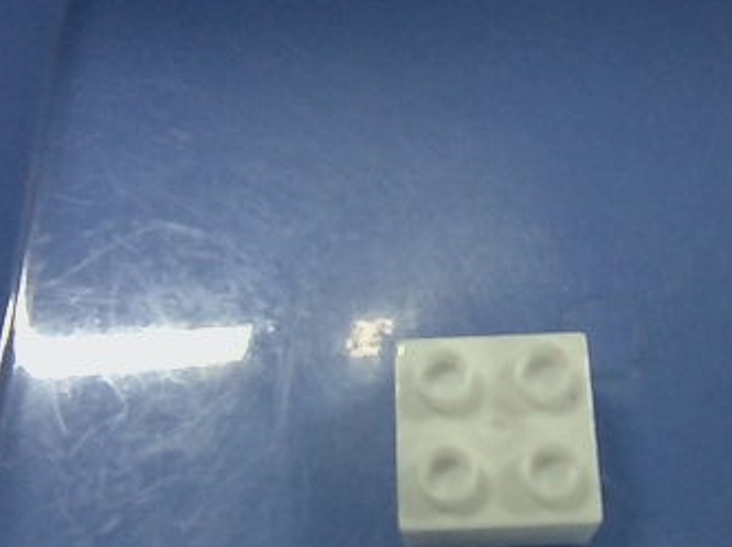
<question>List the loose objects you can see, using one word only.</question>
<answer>Brick</answer>
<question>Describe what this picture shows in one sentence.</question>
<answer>A white toy brick with four round studs sits on a shiny, scratched blue surface that reflects a bright light.</answer>
<question>please estimate depth for the free block seen at (497, 442)
I need it in inches.</question>
<answer>6.3</answer>
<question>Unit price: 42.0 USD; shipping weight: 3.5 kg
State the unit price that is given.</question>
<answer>The unit price is 42.0 USD.</answer>
<question>Teleop here, how wide is the free block seen at (497, 442) so I can set the jaws in inches?</question>
<answer>1.2</answer>
